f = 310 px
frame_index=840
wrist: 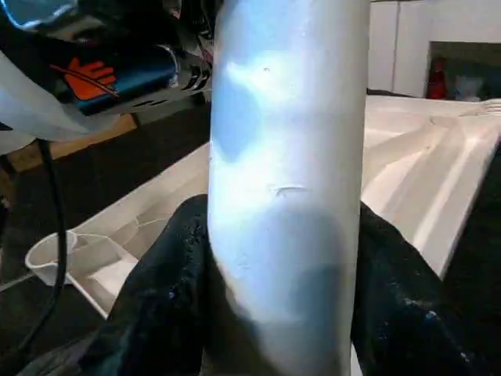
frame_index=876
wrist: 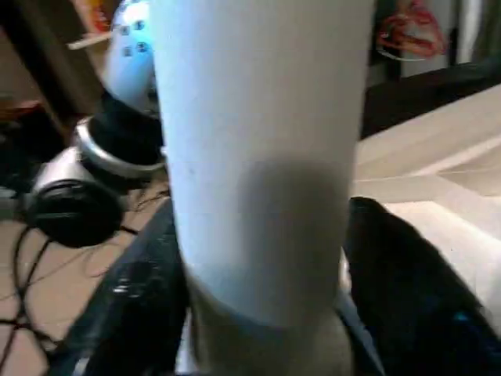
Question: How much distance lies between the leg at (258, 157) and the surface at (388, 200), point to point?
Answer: 32.6 centimeters

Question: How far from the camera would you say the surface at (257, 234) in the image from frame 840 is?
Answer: 7.5 centimeters

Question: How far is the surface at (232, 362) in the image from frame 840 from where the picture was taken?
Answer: 7.9 centimeters

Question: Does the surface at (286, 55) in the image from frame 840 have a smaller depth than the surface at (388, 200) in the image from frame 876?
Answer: Yes

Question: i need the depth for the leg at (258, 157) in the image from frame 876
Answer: 5.6 centimeters

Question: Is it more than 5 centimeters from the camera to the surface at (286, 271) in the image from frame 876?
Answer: Yes

